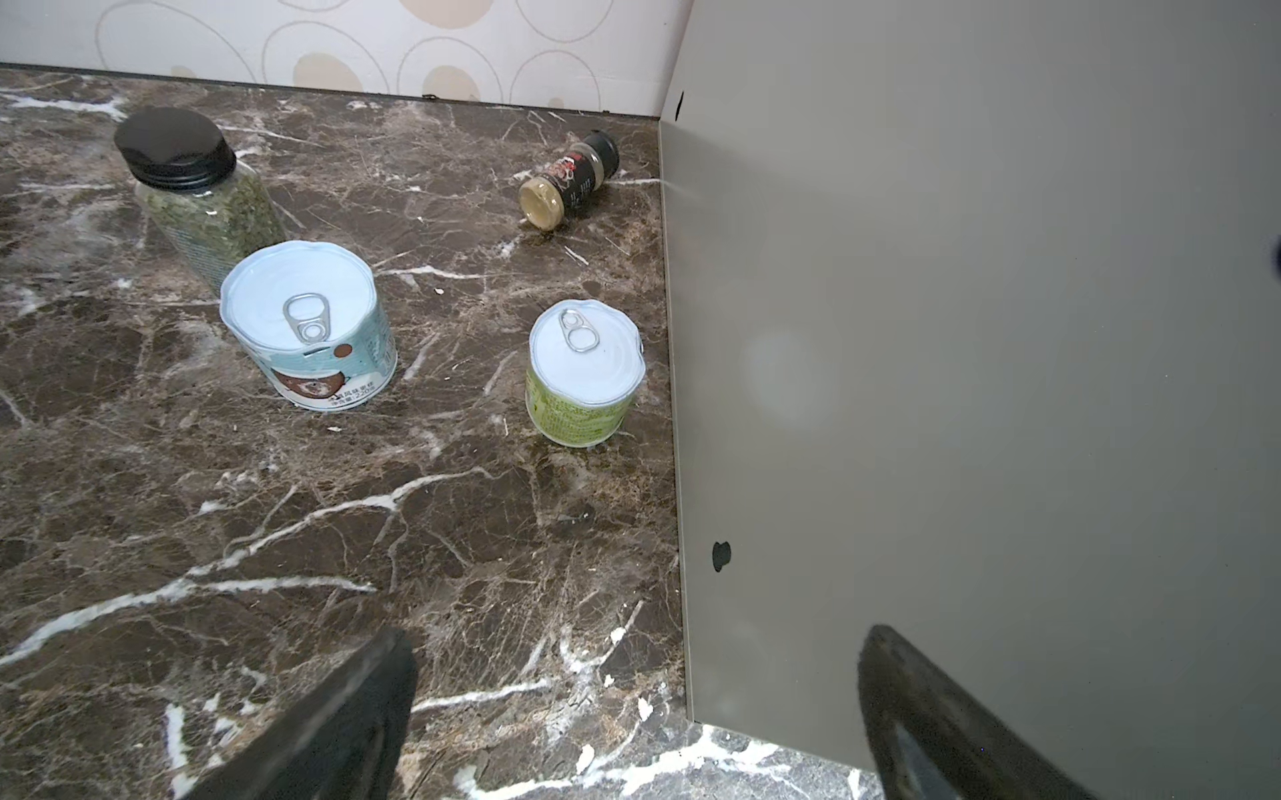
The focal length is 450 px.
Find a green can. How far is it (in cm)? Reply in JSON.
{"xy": [585, 375], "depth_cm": 27.6}
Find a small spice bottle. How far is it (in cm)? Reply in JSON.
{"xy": [572, 179], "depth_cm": 39.0}
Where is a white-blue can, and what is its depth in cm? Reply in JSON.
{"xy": [308, 325], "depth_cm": 24.6}
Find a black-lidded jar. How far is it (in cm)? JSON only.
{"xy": [194, 188], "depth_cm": 22.8}
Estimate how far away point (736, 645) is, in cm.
22.0
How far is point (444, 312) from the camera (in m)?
0.340
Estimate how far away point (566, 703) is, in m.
0.250
